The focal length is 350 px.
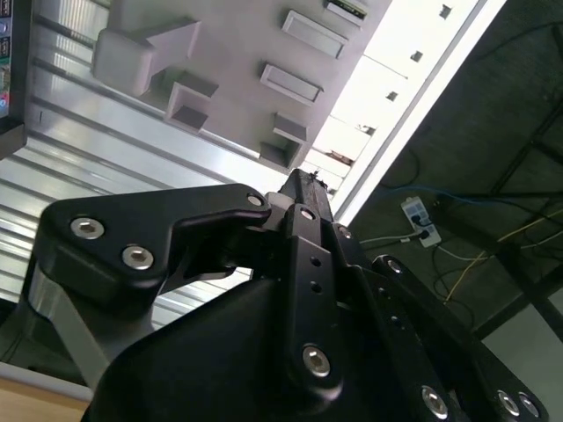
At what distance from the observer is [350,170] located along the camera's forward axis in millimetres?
383

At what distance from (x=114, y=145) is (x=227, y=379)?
0.37 meters

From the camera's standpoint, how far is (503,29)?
101.9 cm

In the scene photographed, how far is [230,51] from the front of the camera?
314mm

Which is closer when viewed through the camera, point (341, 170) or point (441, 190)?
point (341, 170)

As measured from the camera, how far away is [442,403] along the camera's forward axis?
0.218 ft

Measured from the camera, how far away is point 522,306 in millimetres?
1537

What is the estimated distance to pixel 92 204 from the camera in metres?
0.08

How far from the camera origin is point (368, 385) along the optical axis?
0.234 ft

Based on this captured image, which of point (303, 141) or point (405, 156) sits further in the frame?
point (405, 156)

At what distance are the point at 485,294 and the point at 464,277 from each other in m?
0.17

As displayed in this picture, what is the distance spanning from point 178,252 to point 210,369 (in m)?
0.04

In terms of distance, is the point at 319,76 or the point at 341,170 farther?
the point at 341,170

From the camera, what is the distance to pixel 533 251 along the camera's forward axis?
140.0 cm

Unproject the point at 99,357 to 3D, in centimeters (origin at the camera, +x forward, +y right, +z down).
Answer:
(6.3, -3.3, 2.7)

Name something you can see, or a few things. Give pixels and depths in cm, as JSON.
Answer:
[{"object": "holder block", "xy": [230, 53], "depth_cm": 31.5}, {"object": "power strip", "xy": [418, 212], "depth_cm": 133.1}]

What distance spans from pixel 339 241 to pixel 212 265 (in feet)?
0.14

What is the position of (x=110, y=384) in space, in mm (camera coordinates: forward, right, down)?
(53, -26, 27)
